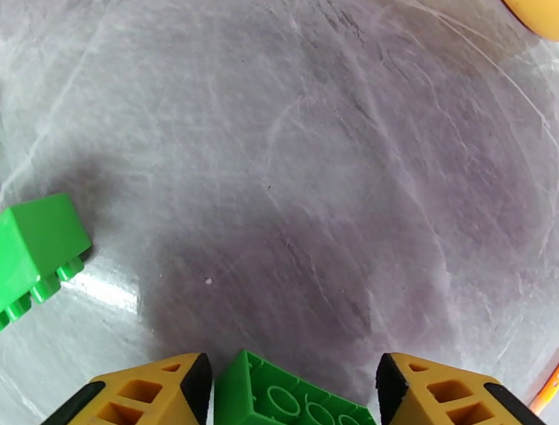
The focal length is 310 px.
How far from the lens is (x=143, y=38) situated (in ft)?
0.248

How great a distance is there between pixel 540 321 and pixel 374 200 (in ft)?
0.495

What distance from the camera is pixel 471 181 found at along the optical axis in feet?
0.326

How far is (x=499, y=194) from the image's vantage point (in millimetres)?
103

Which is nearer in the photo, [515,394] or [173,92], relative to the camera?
[173,92]

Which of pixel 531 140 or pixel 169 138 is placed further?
pixel 531 140

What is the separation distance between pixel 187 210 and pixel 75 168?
0.040 metres

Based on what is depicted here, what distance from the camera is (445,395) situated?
68 mm

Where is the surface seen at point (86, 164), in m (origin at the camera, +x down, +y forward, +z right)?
(-0.015, 0.079, -0.059)

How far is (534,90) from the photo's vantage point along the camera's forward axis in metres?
0.100

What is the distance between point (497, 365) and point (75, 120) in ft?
0.727

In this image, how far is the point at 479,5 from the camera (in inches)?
3.49

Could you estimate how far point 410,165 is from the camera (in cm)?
9.4

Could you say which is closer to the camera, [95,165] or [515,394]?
[95,165]

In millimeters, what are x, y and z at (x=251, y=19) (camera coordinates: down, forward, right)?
(-58, 80, -9)

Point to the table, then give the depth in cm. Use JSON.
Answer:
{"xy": [321, 174], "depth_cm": 9.0}

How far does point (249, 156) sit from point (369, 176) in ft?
0.121

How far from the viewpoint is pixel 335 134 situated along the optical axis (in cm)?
8.9
